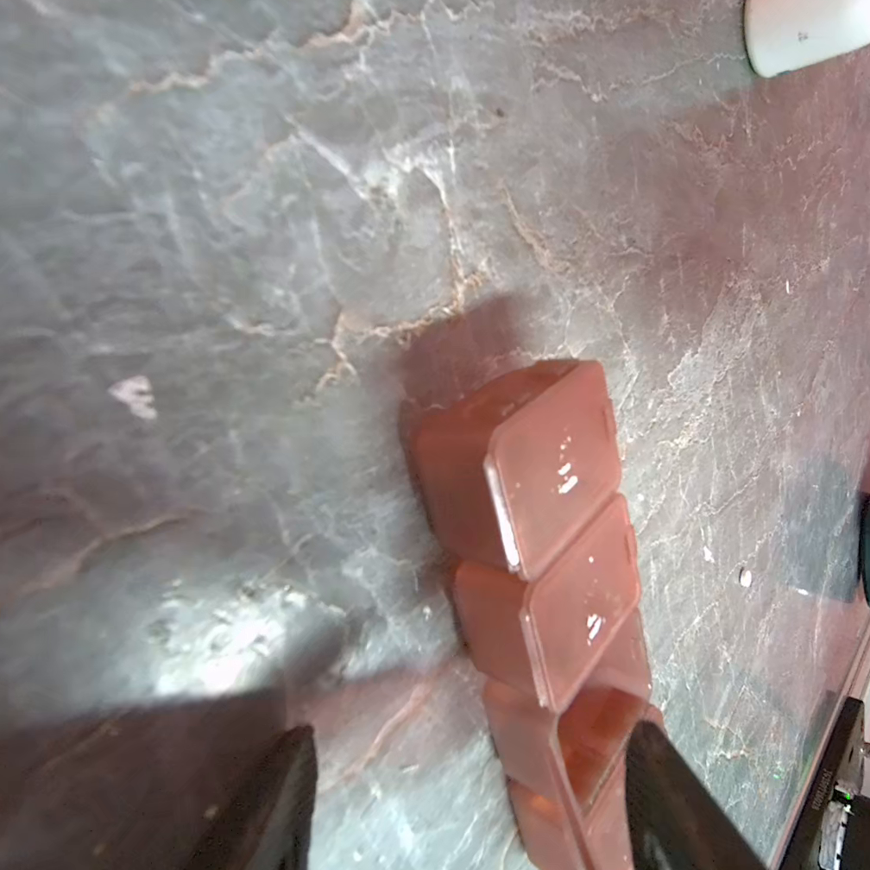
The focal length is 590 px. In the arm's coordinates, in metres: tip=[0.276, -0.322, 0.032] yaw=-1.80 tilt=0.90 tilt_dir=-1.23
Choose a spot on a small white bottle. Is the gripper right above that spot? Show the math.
Small white bottle: pixel (825, 3)
Spot straight below the gripper: (375, 711)
Gap right in the picture ≈ 0.179 m
Gap up in the picture ≈ 0.190 m
Picture right, in the arm's axes = (cos(yaw), sin(yaw)) = (cos(-1.80), sin(-1.80)) = (-0.227, -0.974)
Picture up, in the arm's axes = (-sin(yaw), cos(yaw)) = (0.974, -0.227)
Move = gap right × picture right + gap up × picture up = 0.179 × (-0.227, -0.974) + 0.190 × (0.974, -0.227) = (0.144, -0.217) m
Goal = tip + move = (0.276, -0.322) + (0.144, -0.217) = (0.420, -0.539) m
Length of the move = √(0.144² + (-0.217)²) = 0.260 m
Lined up (within 0.02 m)? 0.260 ≥ 0.02, so no
